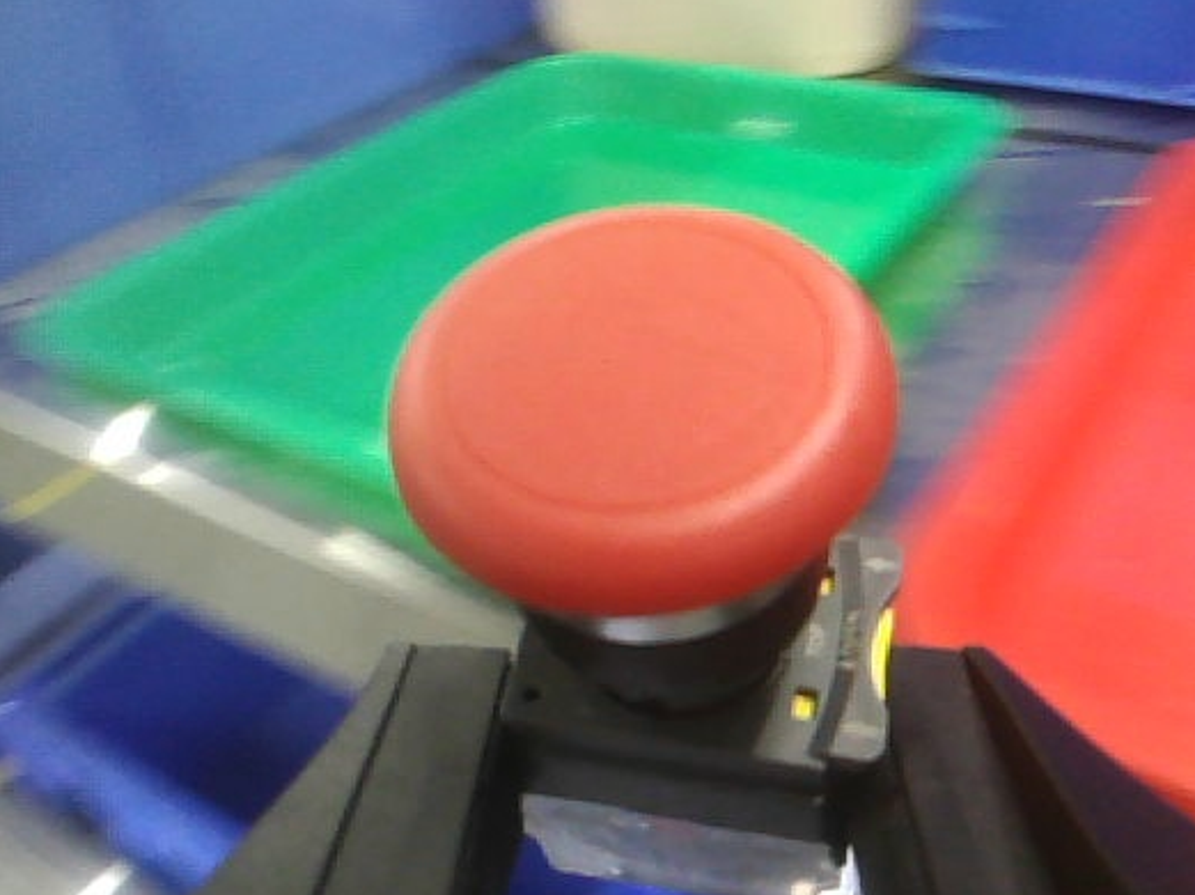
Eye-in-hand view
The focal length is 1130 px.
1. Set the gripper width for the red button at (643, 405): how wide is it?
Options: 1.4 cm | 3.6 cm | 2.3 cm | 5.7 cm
3.6 cm
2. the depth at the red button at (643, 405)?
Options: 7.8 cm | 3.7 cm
7.8 cm
